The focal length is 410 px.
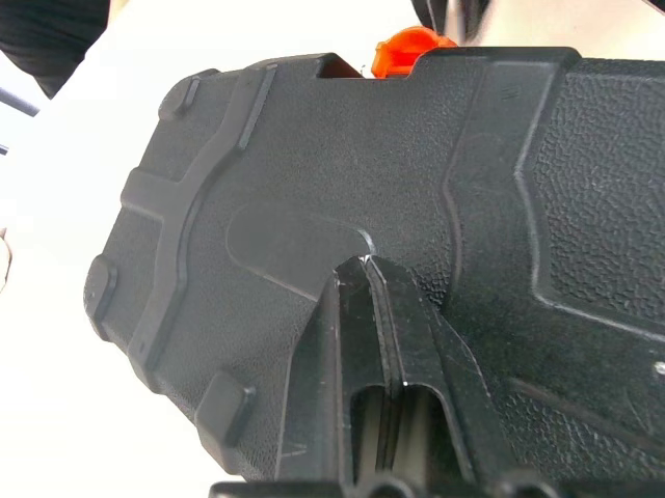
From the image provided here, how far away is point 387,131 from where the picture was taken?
120 mm

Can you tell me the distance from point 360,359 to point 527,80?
83 mm

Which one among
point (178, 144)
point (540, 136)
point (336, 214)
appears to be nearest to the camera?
point (540, 136)

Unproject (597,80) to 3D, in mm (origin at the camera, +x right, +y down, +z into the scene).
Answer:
(62, -38, 93)

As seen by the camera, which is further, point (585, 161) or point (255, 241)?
point (255, 241)

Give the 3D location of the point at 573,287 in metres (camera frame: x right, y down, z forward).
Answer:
(0.050, 0.009, 0.083)

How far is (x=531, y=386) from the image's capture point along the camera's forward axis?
0.080 m

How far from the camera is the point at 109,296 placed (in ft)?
0.614

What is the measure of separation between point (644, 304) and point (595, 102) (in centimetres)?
4.7

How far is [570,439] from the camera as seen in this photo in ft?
0.246

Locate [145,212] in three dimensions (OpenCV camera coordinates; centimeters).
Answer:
(-8.4, -1.5, 18.7)

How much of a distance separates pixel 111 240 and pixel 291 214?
0.118m

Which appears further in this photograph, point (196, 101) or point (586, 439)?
point (196, 101)

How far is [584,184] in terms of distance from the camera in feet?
0.289

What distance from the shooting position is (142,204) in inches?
7.49

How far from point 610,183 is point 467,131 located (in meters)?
0.035

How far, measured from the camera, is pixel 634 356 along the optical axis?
0.074m

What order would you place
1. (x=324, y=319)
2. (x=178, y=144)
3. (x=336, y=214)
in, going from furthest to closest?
(x=178, y=144) → (x=336, y=214) → (x=324, y=319)

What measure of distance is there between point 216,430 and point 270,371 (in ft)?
0.082

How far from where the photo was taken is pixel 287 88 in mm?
153

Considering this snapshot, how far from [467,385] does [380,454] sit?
0.017 meters

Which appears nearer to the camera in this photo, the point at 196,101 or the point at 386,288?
the point at 386,288

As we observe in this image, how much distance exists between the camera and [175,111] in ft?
0.646
